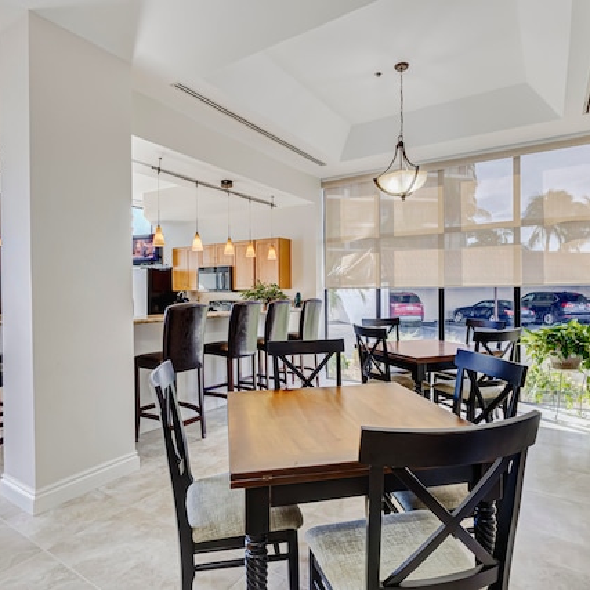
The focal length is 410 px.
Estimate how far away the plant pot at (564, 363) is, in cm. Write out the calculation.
Endpoints: (551, 363), (581, 362)
Actual span: about 27.0 cm
Span in the image = sqrt((581 - 551)^2 + (363 - 362)^2) = 30 px
Depth = focal length * actual span / span in the image = 410 * 27.0 / 30 = 369.0 cm
